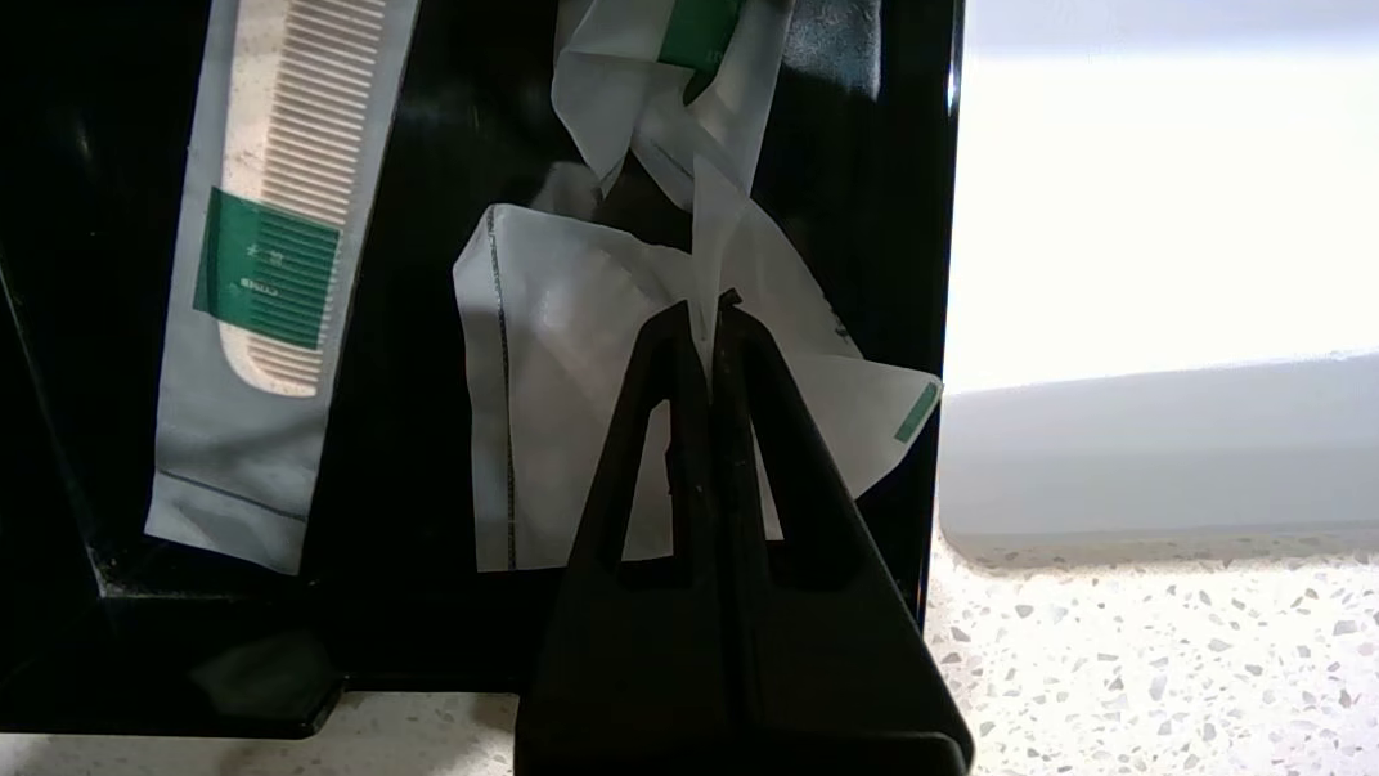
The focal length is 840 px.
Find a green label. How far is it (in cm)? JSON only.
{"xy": [268, 249], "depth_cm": 17.6}
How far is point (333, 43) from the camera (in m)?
0.162
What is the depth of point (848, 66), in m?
0.162
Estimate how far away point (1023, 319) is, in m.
0.165
